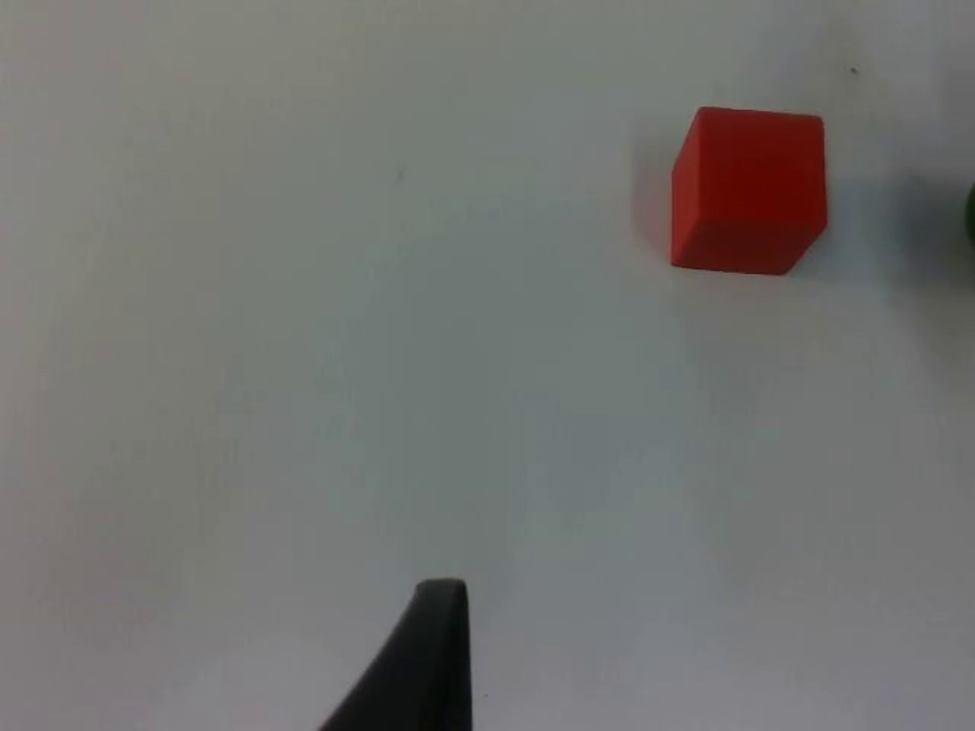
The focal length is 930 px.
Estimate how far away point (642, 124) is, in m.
0.414
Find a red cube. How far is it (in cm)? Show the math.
Pixel: (750, 171)
Opposite edges: (748, 271), (751, 111)
Size in the image = √((751 - 748)² + (271 - 111)²) = 160 px
Actual size ≈ 6.4 cm
Depth = focal length × actual size / size in the image = 930 × 6.4 / 160 = 37.2 cm
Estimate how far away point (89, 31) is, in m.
0.417
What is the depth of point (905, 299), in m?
0.393
